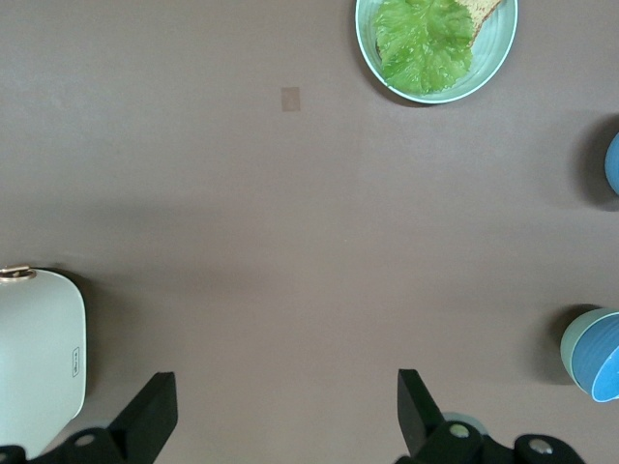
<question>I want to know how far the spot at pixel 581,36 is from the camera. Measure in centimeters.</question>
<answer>The depth is 48.2 centimeters.</answer>
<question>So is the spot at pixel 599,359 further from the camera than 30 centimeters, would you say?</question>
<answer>Yes</answer>
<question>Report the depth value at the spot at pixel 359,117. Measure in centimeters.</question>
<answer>49.2 centimeters or so.</answer>
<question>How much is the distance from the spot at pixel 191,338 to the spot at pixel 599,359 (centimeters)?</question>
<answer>Roughly 55.3 centimeters.</answer>
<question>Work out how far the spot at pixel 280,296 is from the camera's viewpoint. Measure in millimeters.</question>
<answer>The spot at pixel 280,296 sits about 536 millimeters away.</answer>
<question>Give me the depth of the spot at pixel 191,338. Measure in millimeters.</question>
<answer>I'd say 545 millimeters.</answer>
